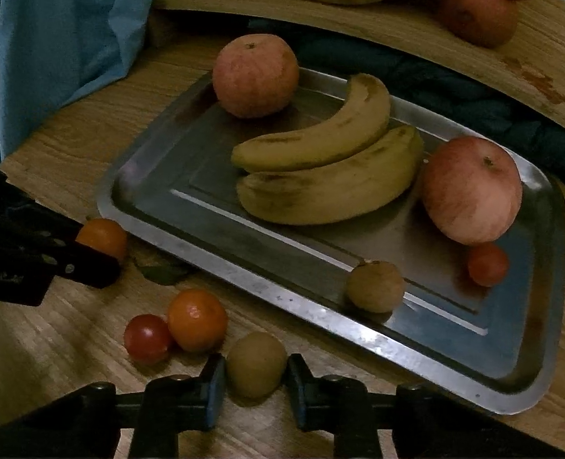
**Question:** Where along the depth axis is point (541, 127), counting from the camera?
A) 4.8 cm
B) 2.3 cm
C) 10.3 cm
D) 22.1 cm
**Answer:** D

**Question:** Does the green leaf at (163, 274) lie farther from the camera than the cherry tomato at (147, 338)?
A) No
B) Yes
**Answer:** B

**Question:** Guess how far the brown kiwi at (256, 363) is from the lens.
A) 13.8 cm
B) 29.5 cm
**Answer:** A

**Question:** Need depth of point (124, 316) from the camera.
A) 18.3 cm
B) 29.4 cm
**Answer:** A

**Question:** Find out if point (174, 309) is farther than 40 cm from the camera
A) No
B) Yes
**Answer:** A

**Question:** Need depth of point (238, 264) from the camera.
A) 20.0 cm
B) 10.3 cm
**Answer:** A

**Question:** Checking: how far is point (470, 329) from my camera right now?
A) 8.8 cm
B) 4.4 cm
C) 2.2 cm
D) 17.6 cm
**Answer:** D

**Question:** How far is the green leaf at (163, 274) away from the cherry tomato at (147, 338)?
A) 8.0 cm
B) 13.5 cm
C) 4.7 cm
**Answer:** C

